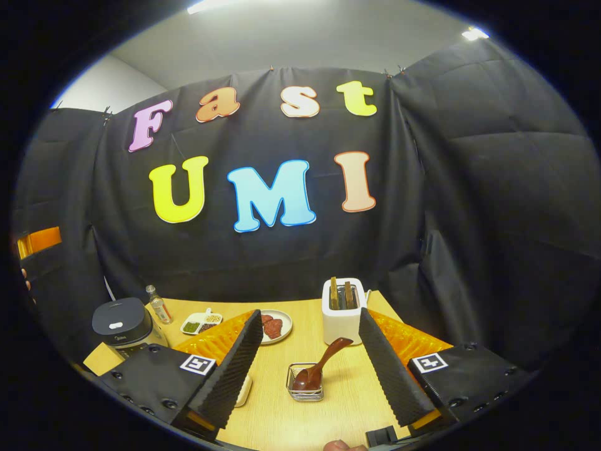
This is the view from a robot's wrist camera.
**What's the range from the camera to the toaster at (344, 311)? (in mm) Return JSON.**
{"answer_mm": 463}

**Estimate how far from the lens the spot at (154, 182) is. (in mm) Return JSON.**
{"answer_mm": 755}

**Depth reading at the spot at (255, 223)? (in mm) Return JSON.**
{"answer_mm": 845}

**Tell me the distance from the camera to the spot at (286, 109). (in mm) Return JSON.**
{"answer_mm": 820}

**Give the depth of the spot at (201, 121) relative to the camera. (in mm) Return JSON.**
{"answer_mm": 759}

